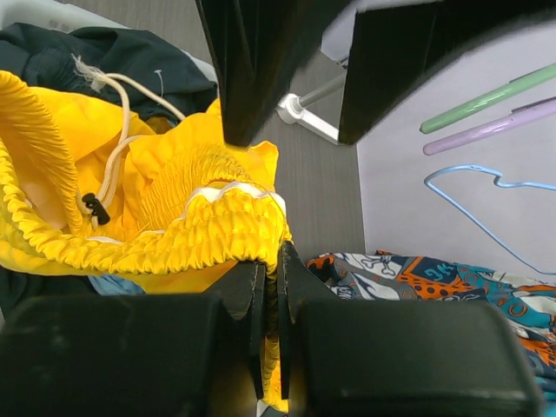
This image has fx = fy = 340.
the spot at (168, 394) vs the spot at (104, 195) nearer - The spot at (168, 394)
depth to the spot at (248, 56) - 0.13 m
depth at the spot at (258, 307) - 0.09 m
